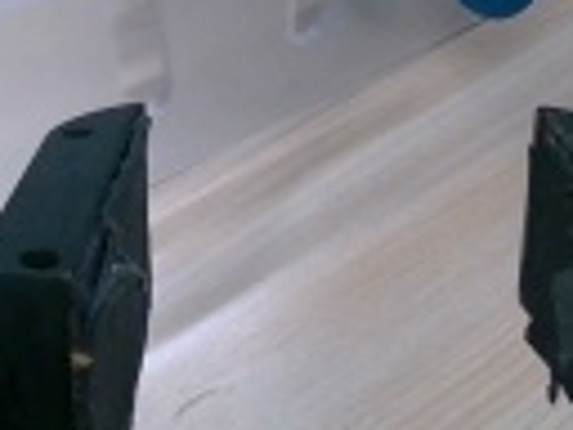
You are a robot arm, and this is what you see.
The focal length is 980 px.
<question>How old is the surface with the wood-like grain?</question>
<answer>I can't tell that from a photo.</answer>
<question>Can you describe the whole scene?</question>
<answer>Two dark gripper fingers are held apart over a pale surface with a wood-like grain. Behind it is a plain greyish-white area, and part of a round-edged blue object shows at the top. The picture is rather blurry.</answer>
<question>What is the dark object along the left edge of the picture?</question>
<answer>It looks like one of the gripper's own black fingers.</answer>
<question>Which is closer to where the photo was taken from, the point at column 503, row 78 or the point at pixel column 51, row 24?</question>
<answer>the point at pixel column 51, row 24</answer>
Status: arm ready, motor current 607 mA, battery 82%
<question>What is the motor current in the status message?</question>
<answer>607 mA</answer>
